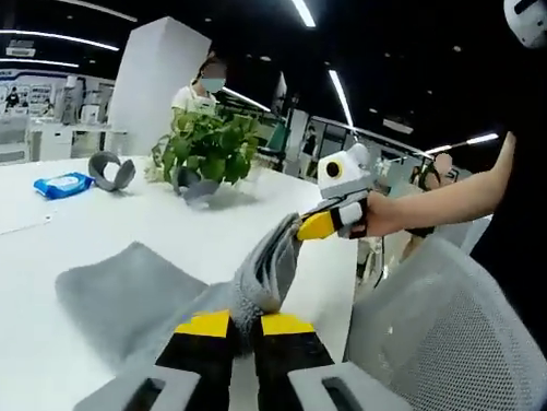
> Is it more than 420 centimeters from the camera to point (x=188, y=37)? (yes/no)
no
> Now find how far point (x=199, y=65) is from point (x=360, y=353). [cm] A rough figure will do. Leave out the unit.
412
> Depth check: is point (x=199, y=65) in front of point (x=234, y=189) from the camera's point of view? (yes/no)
no
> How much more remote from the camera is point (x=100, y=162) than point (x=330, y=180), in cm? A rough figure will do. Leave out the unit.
23
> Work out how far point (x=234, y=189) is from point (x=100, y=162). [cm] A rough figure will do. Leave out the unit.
55
